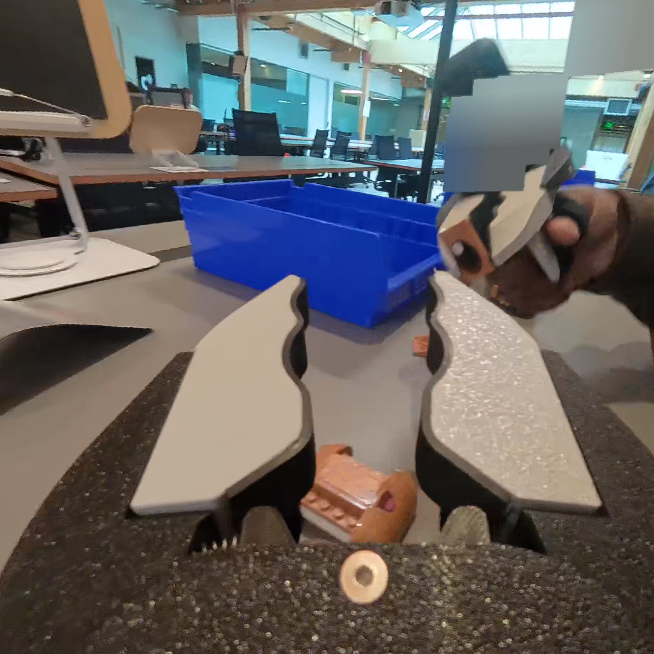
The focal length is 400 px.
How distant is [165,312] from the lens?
1.365 ft

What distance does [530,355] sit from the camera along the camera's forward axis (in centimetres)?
8.7

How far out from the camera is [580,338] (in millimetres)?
407

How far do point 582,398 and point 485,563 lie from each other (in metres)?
0.043

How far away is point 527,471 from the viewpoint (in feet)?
0.211

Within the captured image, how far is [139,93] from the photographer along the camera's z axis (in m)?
2.999

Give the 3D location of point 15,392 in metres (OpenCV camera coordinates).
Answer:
(-0.205, 0.042, 0.294)

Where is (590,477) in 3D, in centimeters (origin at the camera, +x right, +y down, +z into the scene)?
(4.4, 2.5, 6.2)

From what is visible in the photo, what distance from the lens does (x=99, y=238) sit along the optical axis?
607 millimetres

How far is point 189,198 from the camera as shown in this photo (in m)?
0.473

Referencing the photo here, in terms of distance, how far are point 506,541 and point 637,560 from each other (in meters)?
0.018

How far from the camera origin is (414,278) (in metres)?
0.410

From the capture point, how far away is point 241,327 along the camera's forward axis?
0.103m

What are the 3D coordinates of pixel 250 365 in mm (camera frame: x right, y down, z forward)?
(-16, 8, 91)
